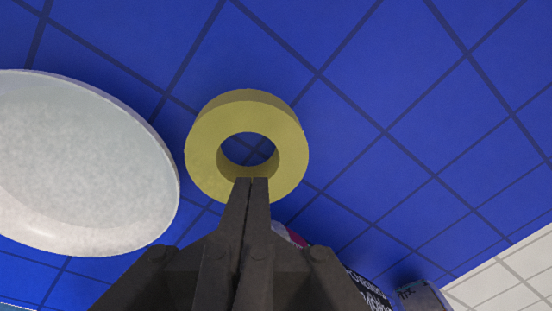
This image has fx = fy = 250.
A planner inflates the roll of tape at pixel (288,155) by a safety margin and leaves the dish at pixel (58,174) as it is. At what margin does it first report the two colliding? 0.7 centimeters
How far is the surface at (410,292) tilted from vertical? 35°
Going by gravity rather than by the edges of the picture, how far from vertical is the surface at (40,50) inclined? 90°
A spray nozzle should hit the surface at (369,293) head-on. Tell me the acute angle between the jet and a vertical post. 90°
